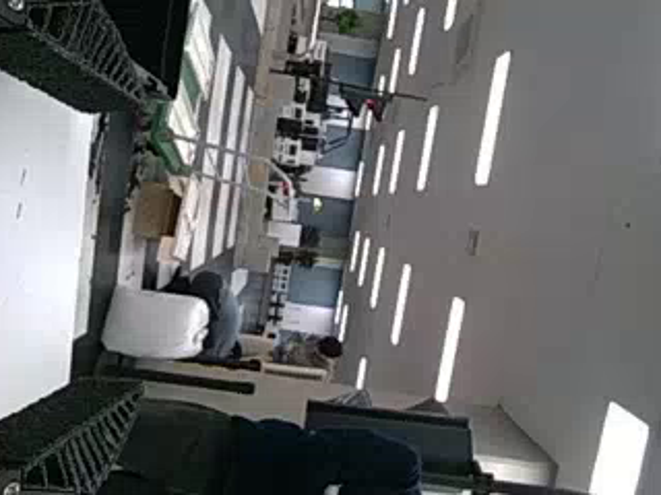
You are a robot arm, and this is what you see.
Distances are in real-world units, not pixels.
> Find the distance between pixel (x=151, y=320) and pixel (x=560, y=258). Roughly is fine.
Approx. 2.6 m
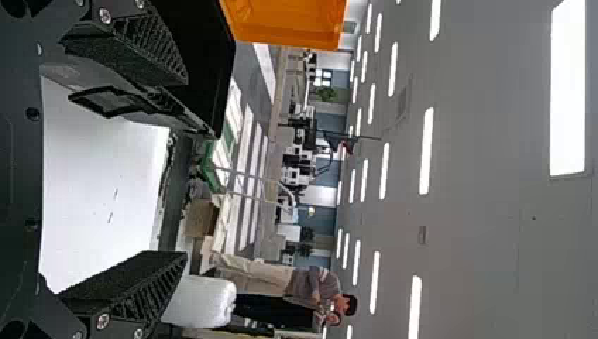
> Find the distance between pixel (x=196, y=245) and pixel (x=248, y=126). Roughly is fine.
Approx. 2.2 m
